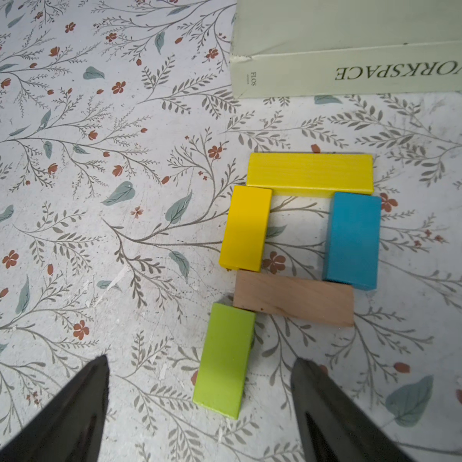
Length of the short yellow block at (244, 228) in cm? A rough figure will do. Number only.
6
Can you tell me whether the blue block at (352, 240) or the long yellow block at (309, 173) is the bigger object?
long yellow block
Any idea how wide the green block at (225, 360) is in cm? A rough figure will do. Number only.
3
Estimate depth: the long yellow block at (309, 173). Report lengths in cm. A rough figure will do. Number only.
20
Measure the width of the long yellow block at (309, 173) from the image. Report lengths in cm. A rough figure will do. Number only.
3
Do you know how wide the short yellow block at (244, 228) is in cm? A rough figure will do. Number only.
3
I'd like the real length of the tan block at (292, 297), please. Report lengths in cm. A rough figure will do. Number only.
8
